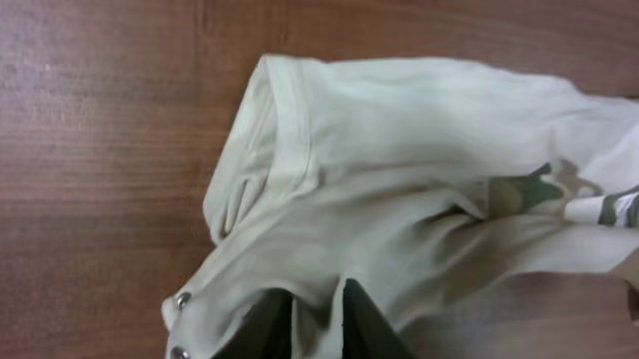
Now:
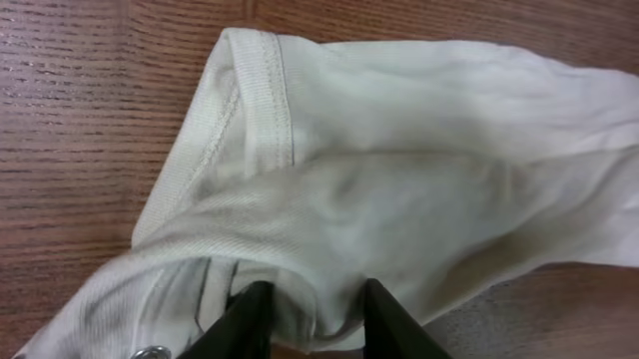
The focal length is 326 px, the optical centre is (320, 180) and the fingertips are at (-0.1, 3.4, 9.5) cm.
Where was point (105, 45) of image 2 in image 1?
[186, 64]
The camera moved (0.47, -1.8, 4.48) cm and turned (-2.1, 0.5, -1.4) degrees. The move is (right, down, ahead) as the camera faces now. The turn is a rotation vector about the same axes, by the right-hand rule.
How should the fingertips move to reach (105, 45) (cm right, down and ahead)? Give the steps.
In image 1: (186, 64)
Lens distortion: small
Without the rotation = (186, 64) rotated by (2.1, -0.5, 1.4) degrees = (184, 47)
Parallax in x = 184 - 105 = 79 px
Pixels from centre = 184 - 320 = -136 px
Depth = (focal length * move right - pixels from centre * move ahead) / parallax = (326 * 0.47 - (-136) * 4.48) / 79 = (153.22 - (-609.28)) / 79 = 762.5 / 79 = 9.7 cm
Right of the camera ~ -6.5 cm
Down from the camera ~ -4.1 cm
Offset = (right, down, depth) - fingertips = (-6.5, -4.1, 9.7) - (-0.1, 3.4, 9.5) = (-6.4, -7.5, 0.2) cm
Between the fingers? no
